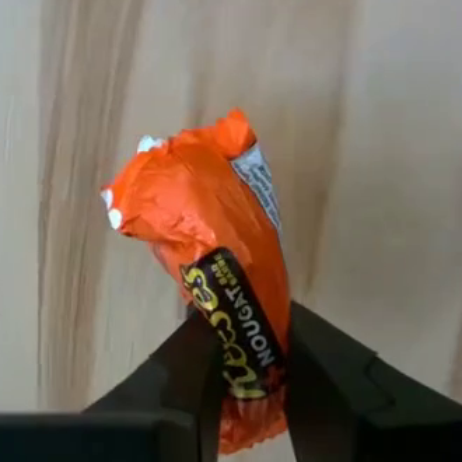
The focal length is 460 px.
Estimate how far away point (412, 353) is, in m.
0.142
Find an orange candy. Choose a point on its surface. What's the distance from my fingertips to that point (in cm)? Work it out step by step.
Where the fingertips would meet: pixel (250, 318), depth ≈ 11.0 cm
Orange candy: pixel (212, 249), depth ≈ 8.8 cm
Ahead = object depth - fingertip depth = 8.8 - 11.0 = -2.2 cm
Right of the fingertips ≈ -0.9 cm
Down from the fingertips ≈ -1.7 cm
Straight-line distance = sqrt(ahead^2 + right^2 + down^2) = sqrt((-2.2)^2 + (-0.9)^2 + (-1.7)^2) = 2.9 cm
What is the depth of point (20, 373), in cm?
15.1
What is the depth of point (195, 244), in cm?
8.9
